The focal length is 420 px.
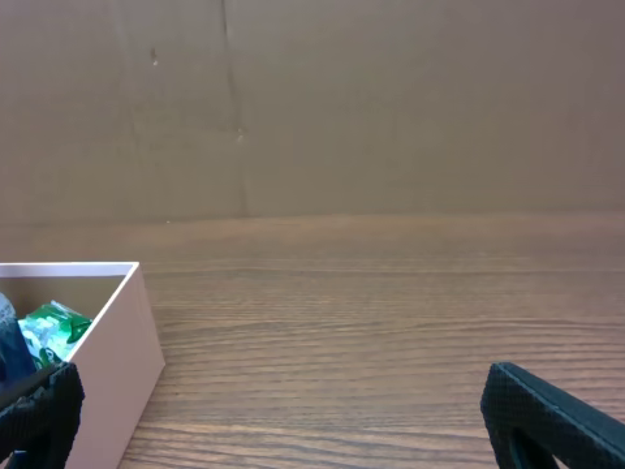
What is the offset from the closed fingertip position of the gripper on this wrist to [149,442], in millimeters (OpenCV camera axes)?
(-107, 113, 195)

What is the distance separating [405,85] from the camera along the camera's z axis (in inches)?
21.44

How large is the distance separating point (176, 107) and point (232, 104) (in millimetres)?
77

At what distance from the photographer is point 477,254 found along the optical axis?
20.27 inches

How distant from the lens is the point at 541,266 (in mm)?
488

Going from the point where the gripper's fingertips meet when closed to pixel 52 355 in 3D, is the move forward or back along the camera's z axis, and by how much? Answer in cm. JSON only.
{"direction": "forward", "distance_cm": 16.7}

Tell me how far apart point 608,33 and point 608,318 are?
0.338 meters

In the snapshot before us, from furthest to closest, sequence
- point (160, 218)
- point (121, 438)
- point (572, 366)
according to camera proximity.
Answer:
point (160, 218)
point (572, 366)
point (121, 438)

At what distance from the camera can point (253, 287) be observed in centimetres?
46.5

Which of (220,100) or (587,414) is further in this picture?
(220,100)

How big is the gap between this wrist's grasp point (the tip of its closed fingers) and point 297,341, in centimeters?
29.5

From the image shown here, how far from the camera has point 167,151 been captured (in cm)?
58.5

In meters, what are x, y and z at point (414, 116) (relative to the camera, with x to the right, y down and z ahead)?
(0.132, -0.154, 0.563)

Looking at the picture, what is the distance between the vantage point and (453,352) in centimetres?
36.9

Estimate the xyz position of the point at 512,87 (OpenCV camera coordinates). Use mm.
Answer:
(248, -183, 546)

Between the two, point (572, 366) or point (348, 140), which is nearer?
point (572, 366)

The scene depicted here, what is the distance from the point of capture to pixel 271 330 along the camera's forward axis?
0.398 meters

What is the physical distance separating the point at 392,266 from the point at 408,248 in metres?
0.049

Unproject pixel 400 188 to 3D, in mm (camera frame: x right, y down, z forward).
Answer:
(122, -65, 607)

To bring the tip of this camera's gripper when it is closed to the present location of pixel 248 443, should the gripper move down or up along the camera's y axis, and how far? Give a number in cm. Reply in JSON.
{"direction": "down", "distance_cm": 11.0}

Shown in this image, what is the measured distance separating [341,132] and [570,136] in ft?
0.968

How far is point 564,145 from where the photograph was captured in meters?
0.578

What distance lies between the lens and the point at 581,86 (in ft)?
1.786

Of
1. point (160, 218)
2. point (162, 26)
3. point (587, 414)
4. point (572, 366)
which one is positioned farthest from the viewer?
point (160, 218)

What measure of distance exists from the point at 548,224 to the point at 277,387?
1.433 feet

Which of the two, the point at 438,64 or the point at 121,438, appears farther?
the point at 438,64

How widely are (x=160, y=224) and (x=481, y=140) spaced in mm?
466
